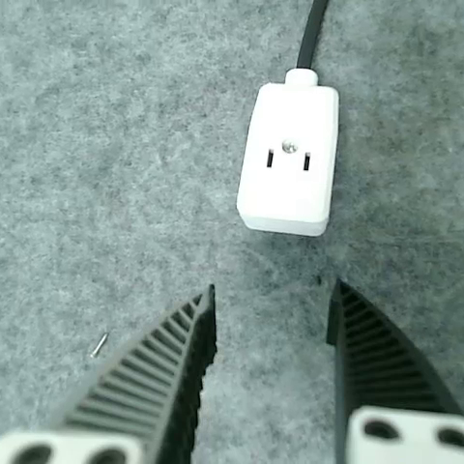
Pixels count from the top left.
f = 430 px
1. longest dimension the empty outlet socket
Around 5.8 cm.
2. For this image, determine the depth of the empty outlet socket.
Around 13.9 cm.
3. how wide the empty outlet socket is?
Around 2.9 cm.
